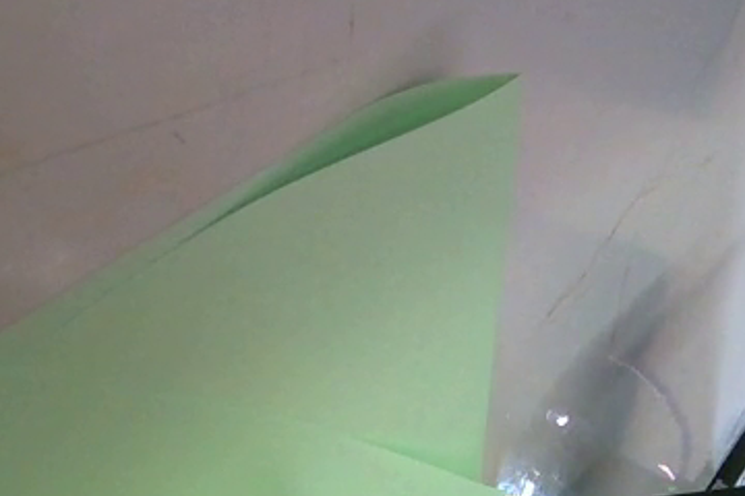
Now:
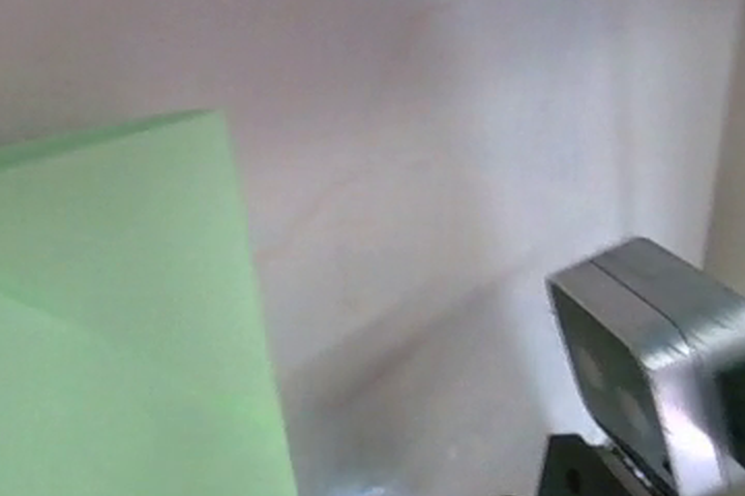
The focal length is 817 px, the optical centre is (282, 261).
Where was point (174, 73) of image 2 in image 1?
[539, 61]
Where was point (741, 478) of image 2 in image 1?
out of view
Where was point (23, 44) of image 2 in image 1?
[390, 25]
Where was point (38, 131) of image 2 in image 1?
[380, 166]
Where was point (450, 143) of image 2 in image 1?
[737, 132]
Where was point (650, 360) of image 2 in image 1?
out of view
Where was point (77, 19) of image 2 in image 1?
out of view
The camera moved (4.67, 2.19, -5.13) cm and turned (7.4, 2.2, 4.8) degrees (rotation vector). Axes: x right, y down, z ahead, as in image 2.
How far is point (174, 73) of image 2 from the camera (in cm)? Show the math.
In image 1: (539, 61)
Lens distortion: small
With the camera's turn undone = (539, 61) rotated by (-7.4, -2.2, -4.8) degrees = (487, 153)
Disparity in x = 487 - 174 = 313 px
Pixels from centre = 487 - 282 = 205 px
Depth = (focal length × move right - pixels from centre × move ahead) / disparity = (817 × 4.67 - 205 × (-5.13)) / 313 = (3815.39 - (-1051.65)) / 313 = 4867.04 / 313 = 15.5 cm
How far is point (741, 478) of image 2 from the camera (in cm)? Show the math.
In image 1: out of view, so can't triangulate
Depth ≈ 15.2 cm
